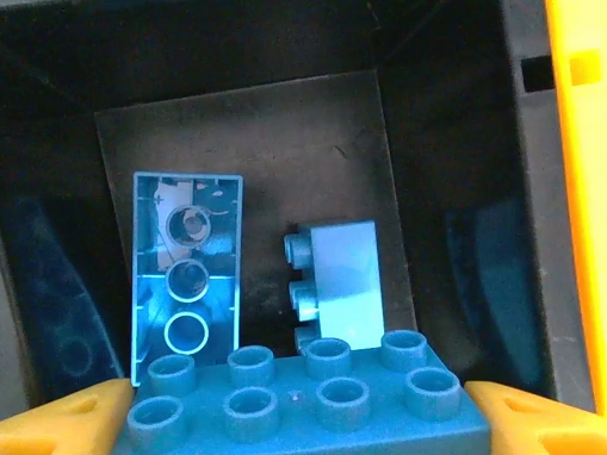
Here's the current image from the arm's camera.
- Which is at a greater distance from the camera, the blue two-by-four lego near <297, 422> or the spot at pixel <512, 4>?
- The spot at pixel <512, 4> is further.
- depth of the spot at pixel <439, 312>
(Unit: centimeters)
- Approximately 15 cm.
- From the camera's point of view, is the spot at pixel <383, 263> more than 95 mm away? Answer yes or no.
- yes
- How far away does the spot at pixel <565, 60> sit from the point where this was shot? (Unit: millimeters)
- 94 mm.
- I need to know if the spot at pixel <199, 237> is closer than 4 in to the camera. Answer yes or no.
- no
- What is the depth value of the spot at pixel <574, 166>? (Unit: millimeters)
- The camera is 95 mm from the spot at pixel <574, 166>.
